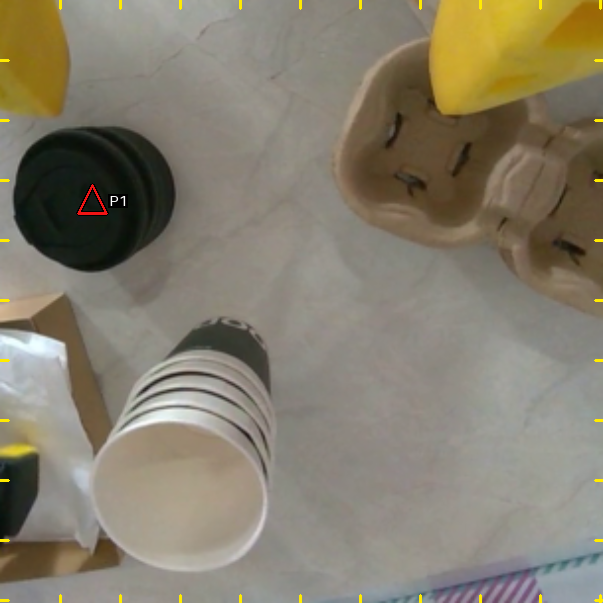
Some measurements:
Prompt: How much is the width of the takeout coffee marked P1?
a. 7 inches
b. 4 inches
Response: b

